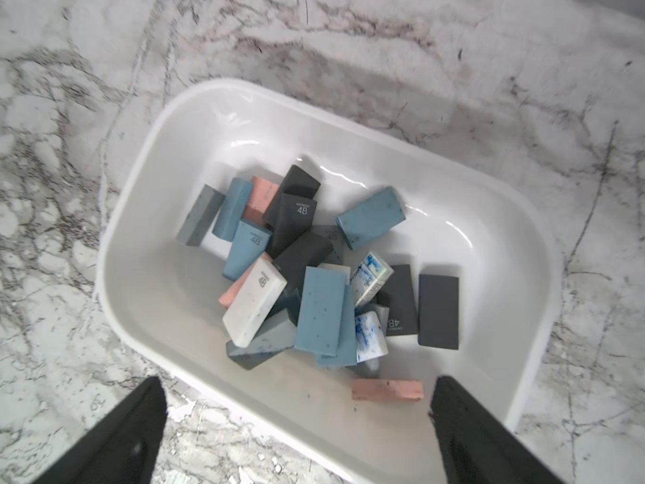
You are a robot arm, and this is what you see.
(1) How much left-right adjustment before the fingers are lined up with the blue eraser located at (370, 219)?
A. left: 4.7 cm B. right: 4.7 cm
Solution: B. right: 4.7 cm
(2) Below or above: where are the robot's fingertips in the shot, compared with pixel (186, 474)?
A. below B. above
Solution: B. above
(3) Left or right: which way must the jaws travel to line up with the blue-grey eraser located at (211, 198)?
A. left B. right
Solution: A. left
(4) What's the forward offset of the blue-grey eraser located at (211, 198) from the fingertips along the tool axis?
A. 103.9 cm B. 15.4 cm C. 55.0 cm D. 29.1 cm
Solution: B. 15.4 cm
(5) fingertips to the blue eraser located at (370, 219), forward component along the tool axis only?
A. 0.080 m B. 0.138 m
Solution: B. 0.138 m
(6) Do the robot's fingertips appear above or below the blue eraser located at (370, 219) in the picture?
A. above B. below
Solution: B. below
